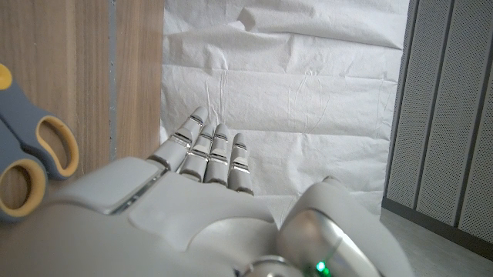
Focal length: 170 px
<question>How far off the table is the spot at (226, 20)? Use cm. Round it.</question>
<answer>18 cm.</answer>
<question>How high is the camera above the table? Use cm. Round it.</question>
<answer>15 cm.</answer>
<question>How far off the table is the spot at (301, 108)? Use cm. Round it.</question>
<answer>46 cm.</answer>
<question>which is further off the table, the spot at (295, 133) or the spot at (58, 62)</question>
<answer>The spot at (295, 133).</answer>
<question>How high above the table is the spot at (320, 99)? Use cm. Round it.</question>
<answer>53 cm.</answer>
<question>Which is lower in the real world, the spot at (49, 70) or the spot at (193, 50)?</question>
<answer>The spot at (49, 70).</answer>
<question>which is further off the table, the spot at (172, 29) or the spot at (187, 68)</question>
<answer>The spot at (187, 68).</answer>
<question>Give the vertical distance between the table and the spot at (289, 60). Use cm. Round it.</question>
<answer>40 cm.</answer>
